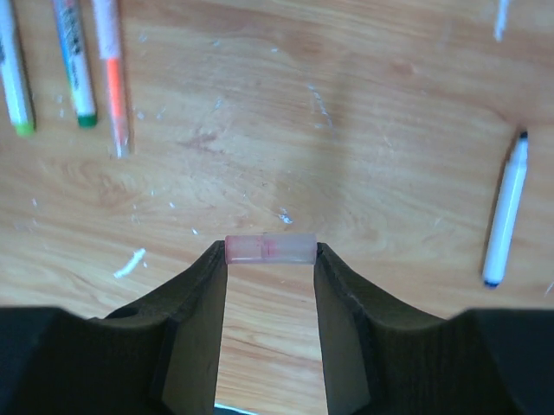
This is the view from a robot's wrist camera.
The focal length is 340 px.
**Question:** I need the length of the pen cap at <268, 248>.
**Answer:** roughly 1.4 inches

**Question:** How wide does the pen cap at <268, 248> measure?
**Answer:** roughly 0.5 inches

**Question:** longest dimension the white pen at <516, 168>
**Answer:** roughly 3.4 inches

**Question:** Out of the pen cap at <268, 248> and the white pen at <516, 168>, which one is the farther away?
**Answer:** the white pen

